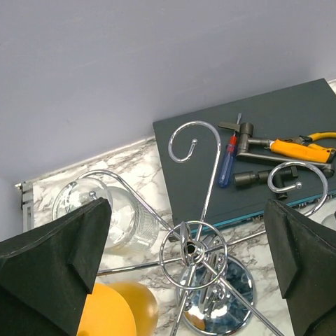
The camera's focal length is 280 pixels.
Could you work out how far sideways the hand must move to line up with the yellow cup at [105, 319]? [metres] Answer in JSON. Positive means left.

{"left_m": 0.060}

